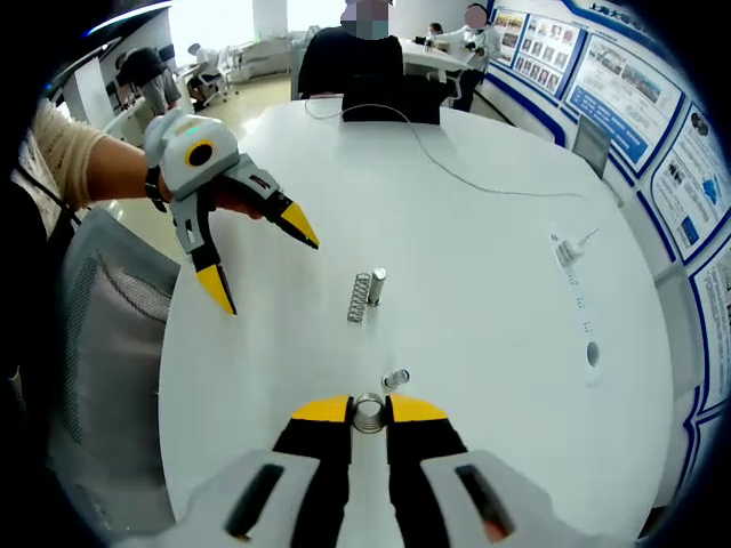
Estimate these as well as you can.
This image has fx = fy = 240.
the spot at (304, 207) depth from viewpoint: 307mm.
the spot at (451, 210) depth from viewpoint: 325mm.
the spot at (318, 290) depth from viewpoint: 253mm.
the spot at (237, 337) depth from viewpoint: 221mm.
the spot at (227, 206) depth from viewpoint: 230mm.
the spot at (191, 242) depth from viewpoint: 170mm.
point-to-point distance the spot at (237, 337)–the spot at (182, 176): 169mm.
